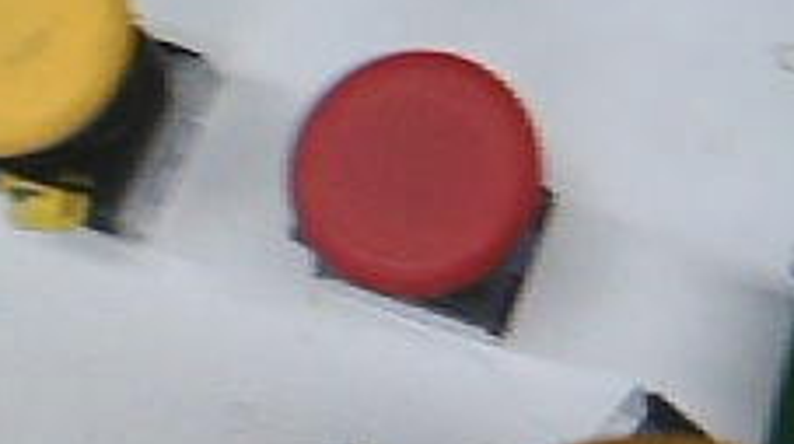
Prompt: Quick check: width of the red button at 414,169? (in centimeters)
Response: Close to 3.7 cm.

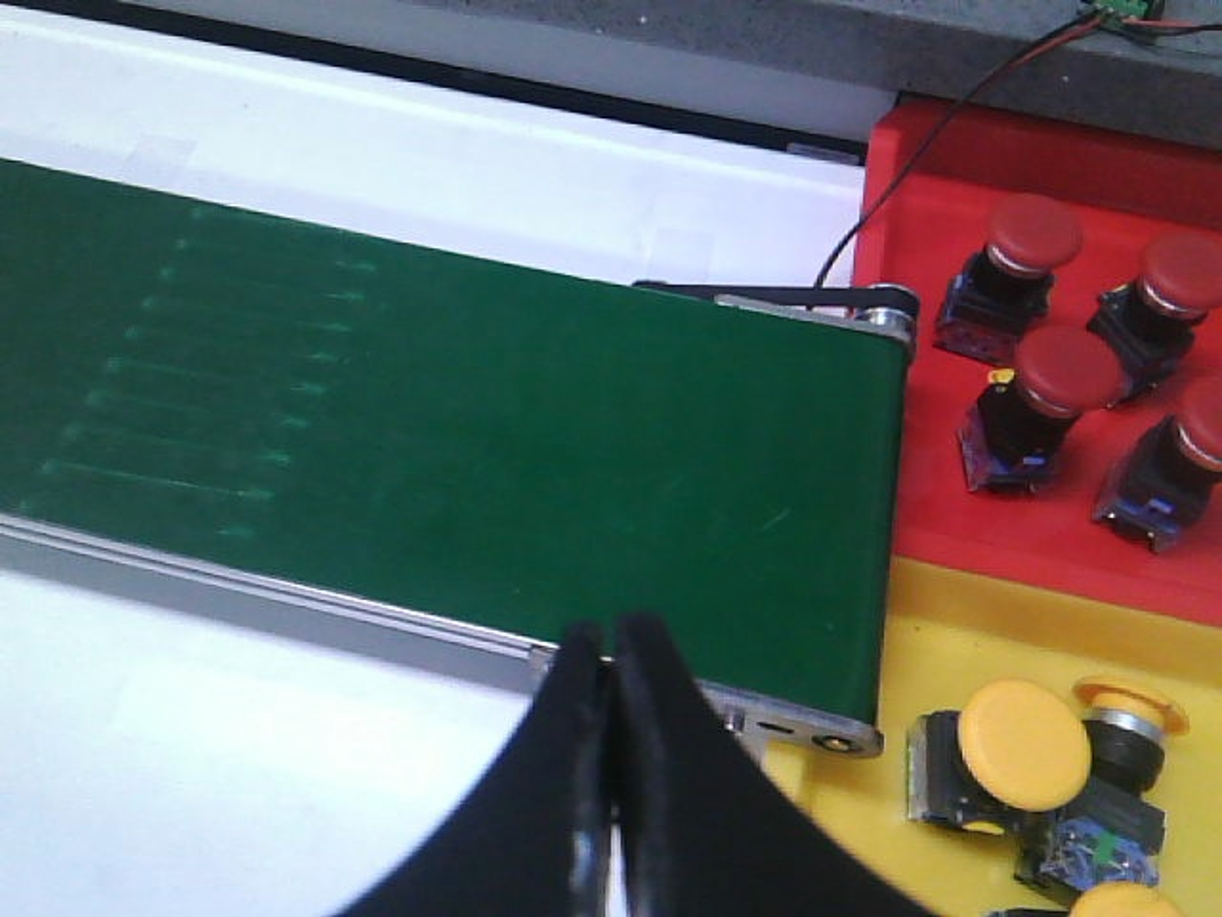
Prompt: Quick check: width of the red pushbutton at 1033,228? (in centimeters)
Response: Close to 3.6 cm.

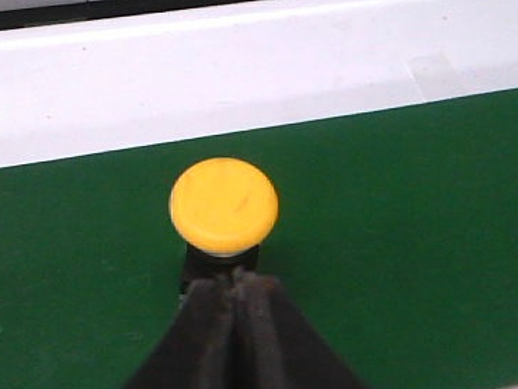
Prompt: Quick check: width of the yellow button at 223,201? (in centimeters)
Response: Close to 3.6 cm.

